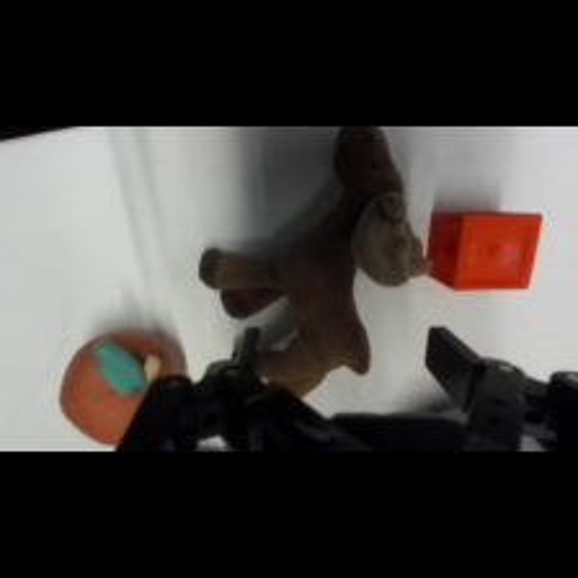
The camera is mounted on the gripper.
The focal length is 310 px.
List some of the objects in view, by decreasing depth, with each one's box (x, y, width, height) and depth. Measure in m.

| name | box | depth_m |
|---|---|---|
| orange plush pumpkin | [59, 333, 119, 113] | 0.237 |
| red box | [428, 214, 114, 78] | 0.232 |
| brown plush deer | [201, 126, 230, 271] | 0.201 |

